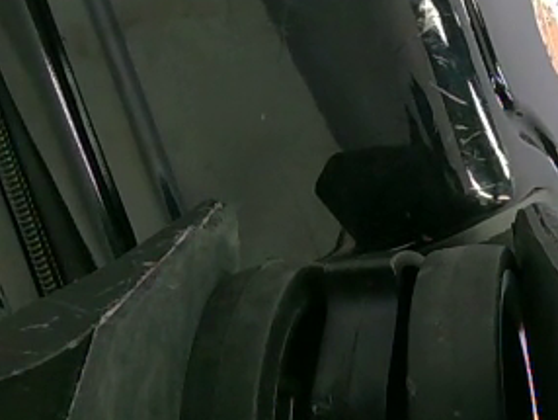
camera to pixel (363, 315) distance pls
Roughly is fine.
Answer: 0.12 meters
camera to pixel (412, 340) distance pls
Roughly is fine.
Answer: 0.11 meters
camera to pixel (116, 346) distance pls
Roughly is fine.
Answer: 0.09 meters
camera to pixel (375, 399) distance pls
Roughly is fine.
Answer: 0.11 meters
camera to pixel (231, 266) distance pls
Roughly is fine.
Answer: 0.14 meters
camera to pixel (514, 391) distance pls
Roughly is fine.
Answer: 0.12 meters
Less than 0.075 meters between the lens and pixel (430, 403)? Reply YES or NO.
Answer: NO
